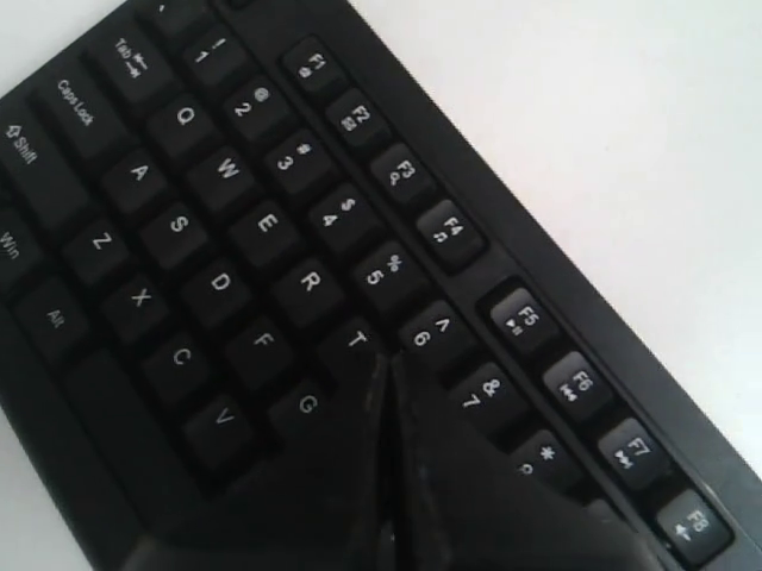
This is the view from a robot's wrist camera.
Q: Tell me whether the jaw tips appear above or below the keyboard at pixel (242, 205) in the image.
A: In the image, the jaw tips are below the keyboard at pixel (242, 205).
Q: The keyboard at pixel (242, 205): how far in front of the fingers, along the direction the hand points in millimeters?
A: Something like 49 mm.
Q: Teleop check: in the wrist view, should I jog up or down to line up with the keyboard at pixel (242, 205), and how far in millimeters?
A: Looks like 34 mm up.
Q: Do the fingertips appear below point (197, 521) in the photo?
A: No.
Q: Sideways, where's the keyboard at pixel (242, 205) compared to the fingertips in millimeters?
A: 37 mm to the left, more or less.
